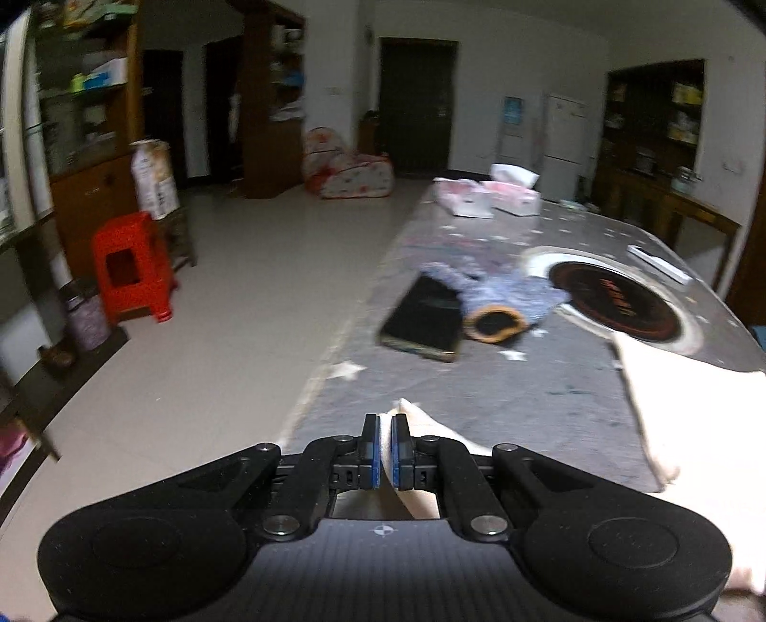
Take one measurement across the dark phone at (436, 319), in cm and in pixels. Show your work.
Actual span ~ 6.9 cm
Endpoints: (396, 308), (462, 326)
Span in pixels = sqrt((462 - 396)**2 + (326 - 308)**2) = 68 px
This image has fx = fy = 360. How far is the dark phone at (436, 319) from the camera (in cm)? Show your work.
Distance from the camera = focal length * actual span / span in pixels = 360 * 6.9 / 68 = 36.5 cm
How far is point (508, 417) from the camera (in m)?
0.25
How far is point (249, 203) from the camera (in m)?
3.19
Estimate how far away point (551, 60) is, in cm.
315.4
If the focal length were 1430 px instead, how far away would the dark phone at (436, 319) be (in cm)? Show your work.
Distance from the camera = focal length * actual span / span in pixels = 1430 * 6.9 / 68 = 145.1 cm
